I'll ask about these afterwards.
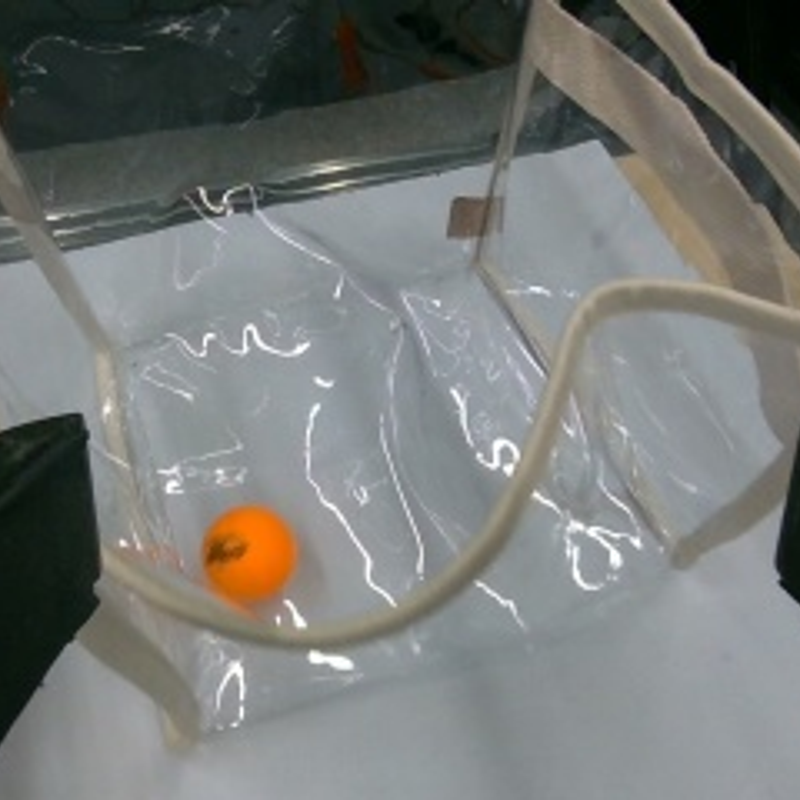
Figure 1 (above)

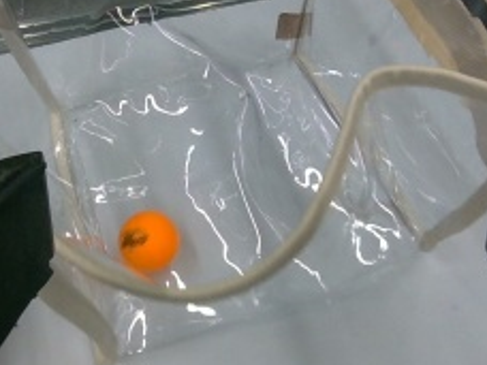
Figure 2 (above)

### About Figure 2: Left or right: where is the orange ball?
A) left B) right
A

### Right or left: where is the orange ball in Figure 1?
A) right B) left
B

